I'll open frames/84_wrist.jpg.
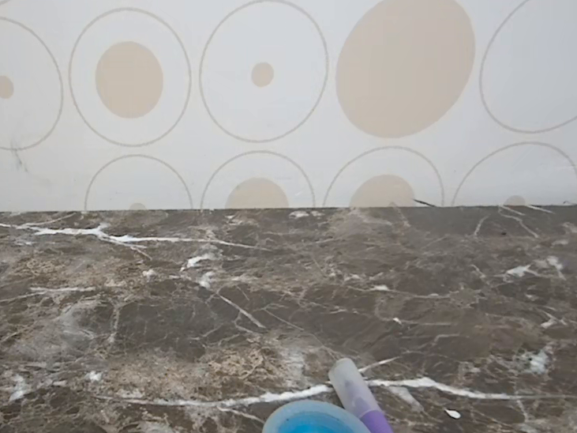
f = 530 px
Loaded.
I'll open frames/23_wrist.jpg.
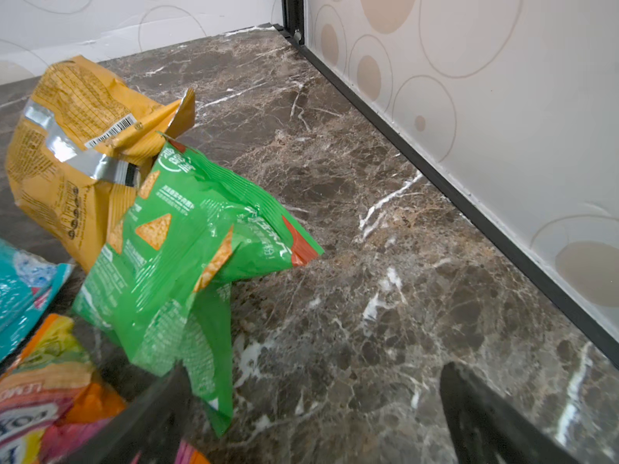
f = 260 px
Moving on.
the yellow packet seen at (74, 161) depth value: 18.4 cm.
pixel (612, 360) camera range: 16.5 cm.
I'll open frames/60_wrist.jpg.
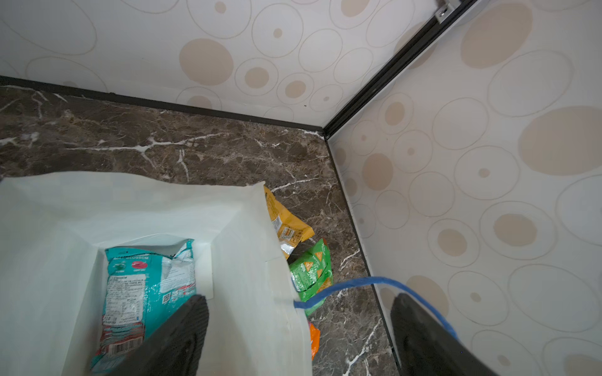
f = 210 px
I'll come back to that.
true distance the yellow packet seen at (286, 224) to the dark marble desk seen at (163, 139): 30.2 cm.
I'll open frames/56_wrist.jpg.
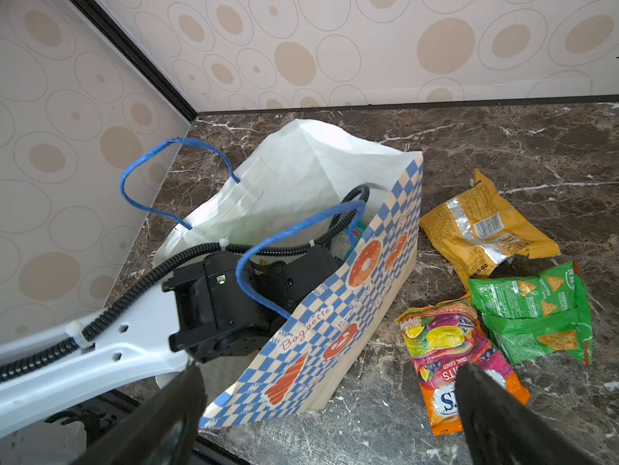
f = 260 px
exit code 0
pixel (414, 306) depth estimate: 43.1 cm.
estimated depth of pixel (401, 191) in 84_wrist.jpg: 52.4 cm.
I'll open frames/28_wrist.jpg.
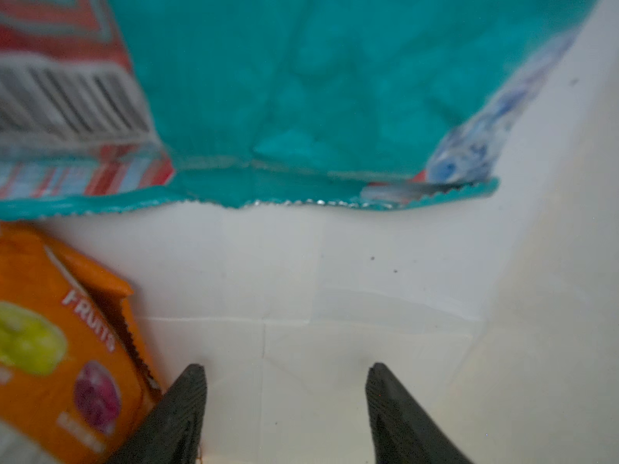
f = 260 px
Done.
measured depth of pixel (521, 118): 6.6 cm.
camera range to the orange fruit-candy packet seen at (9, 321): 4.6 cm.
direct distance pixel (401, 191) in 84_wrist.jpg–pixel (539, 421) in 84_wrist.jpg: 26.3 cm.
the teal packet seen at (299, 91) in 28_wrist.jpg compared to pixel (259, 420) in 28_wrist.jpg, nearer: The teal packet seen at (299, 91) in 28_wrist.jpg.
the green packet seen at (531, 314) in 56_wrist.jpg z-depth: 32.1 cm.
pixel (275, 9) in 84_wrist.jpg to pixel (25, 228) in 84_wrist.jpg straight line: 26.2 cm.
